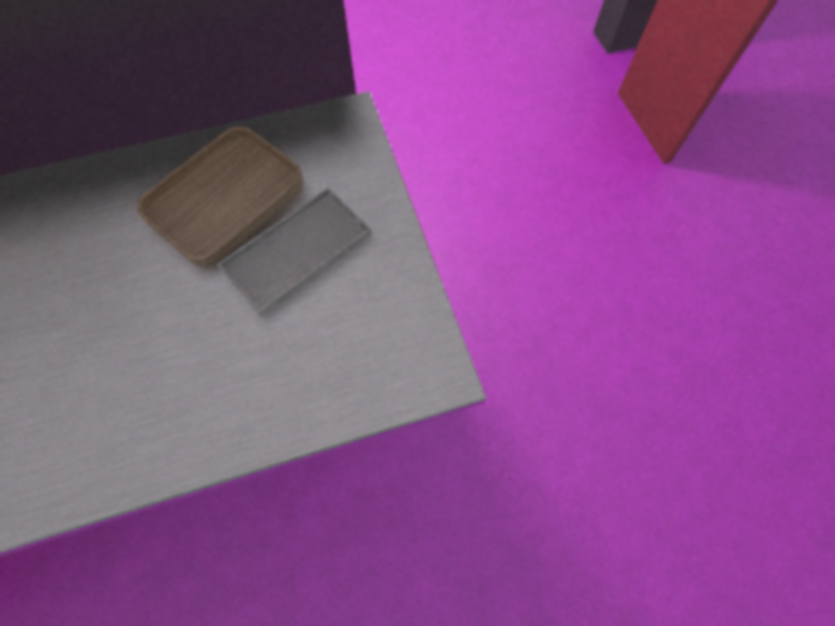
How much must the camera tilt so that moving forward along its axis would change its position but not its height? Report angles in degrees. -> 66°
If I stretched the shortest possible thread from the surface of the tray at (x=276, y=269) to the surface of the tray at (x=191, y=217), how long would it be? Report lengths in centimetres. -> 1.3 cm
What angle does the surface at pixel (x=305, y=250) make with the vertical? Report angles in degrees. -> 90°
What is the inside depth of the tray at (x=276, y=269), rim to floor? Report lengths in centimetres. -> 1.1 cm
